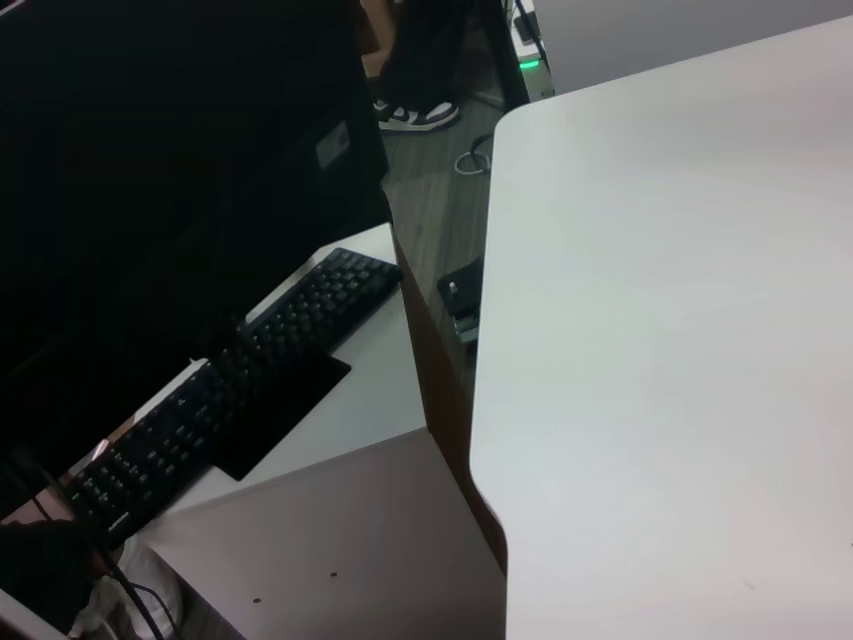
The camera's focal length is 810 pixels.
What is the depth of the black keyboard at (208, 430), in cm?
82.0
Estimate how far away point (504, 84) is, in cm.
116.6
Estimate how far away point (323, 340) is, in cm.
86.6
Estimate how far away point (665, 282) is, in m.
0.497
